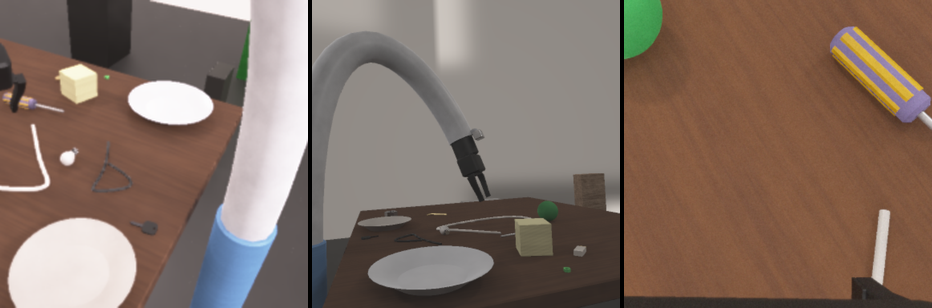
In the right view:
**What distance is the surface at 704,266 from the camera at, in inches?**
9.3

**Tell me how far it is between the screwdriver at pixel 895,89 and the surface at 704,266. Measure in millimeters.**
158

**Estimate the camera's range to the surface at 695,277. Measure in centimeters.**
23.4

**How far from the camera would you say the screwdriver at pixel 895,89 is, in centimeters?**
26.4

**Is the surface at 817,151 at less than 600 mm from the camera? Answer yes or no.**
Yes.

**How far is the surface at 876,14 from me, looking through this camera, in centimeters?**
31.0

